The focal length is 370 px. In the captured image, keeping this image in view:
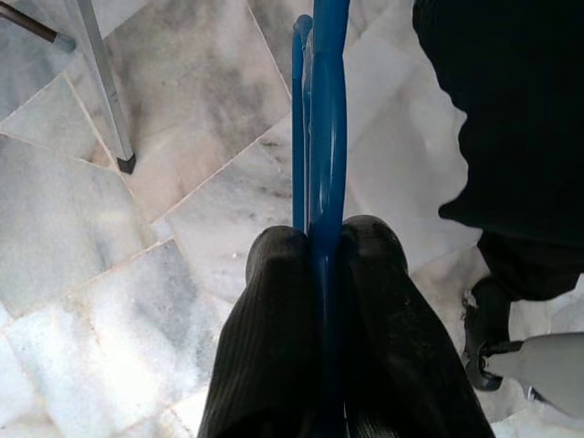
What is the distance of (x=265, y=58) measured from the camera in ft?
2.104

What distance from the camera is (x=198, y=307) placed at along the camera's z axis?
65.7cm

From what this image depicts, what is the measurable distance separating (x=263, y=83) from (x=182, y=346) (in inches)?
19.05

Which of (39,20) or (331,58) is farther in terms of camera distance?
(39,20)

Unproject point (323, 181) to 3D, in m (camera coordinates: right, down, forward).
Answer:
(0.006, -0.008, 0.082)

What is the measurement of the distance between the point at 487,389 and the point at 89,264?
0.727m

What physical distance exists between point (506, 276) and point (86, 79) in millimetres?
800

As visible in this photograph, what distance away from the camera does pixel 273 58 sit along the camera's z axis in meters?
0.641

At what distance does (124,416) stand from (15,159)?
1.640 feet

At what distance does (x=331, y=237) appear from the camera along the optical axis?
82 millimetres

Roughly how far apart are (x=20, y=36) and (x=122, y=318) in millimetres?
522

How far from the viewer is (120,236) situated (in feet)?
2.148

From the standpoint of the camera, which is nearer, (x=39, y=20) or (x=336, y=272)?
(x=336, y=272)

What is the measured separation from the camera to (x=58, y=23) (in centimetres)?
64.2

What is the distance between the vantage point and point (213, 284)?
2.147 feet

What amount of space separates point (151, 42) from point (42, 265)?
0.439 metres

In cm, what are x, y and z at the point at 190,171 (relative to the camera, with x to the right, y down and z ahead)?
(-18.3, -8.4, 64.9)

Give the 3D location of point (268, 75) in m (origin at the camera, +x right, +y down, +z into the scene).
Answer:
(-0.045, -0.249, 0.642)

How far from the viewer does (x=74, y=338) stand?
0.665 m

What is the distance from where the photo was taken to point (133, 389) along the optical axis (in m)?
0.666
